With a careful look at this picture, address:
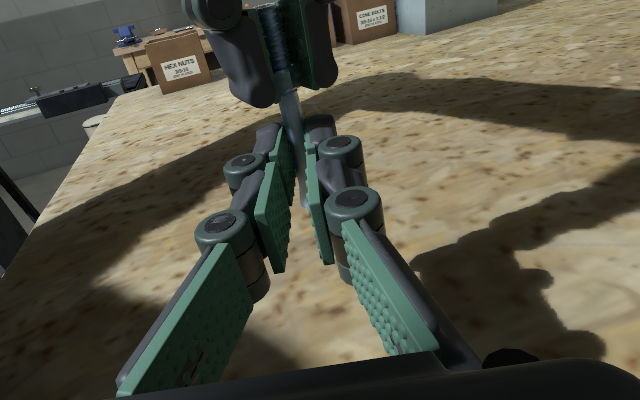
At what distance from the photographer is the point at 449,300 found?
0.671 feet

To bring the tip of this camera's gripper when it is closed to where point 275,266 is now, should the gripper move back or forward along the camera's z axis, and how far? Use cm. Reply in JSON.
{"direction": "back", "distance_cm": 4.2}

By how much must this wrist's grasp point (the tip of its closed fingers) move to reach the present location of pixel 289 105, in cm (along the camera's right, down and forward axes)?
(-0.4, -2.3, -0.1)

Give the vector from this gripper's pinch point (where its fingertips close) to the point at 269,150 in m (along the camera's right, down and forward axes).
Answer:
(-0.011, -0.003, -0.015)

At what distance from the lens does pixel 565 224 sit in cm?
23.7

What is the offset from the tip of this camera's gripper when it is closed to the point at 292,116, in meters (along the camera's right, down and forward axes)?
(-0.003, -0.019, 0.001)

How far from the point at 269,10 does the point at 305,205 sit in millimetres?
84

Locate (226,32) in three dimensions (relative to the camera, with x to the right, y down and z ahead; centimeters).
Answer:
(-3.3, -5.9, 14.2)

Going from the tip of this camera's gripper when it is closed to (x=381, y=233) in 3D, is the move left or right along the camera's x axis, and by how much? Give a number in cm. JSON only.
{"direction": "right", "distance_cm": 2.5}

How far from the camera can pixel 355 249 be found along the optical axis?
9.6 cm

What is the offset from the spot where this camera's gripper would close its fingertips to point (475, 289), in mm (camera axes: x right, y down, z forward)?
(88, 61, 38)

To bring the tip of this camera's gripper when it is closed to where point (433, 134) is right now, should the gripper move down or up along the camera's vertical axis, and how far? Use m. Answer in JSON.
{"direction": "up", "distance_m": 0.047}

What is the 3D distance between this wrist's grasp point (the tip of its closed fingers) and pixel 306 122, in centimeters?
1.8

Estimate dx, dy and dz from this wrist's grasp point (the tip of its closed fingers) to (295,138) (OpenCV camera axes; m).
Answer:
(-0.002, -0.011, 0.006)

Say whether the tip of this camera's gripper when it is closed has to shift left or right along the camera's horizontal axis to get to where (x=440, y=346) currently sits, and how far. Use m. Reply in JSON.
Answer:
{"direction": "right", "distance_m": 0.030}

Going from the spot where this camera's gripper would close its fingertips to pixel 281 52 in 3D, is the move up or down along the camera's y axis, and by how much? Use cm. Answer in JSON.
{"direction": "up", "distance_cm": 4.2}

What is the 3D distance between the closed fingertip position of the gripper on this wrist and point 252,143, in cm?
31.3

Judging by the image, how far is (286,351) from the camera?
0.197 meters
